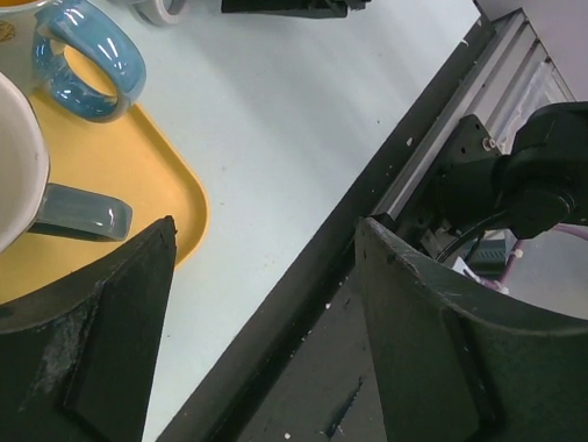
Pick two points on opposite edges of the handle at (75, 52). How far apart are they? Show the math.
True size ≈ 5.1 cm
Edges: (43, 20), (129, 106)
Size in the image = √((129 - 43)² + (106 - 20)²) = 122 px
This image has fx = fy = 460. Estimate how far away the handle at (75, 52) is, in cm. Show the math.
Distance = focal length × true size / size in the image = 460 × 5.1 / 122 = 19.2 cm
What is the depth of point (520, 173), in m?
0.324
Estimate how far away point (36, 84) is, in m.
0.232
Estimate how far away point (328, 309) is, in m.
0.337
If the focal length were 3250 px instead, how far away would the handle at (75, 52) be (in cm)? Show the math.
Distance = focal length × true size / size in the image = 3250 × 5.1 / 122 = 135.9 cm
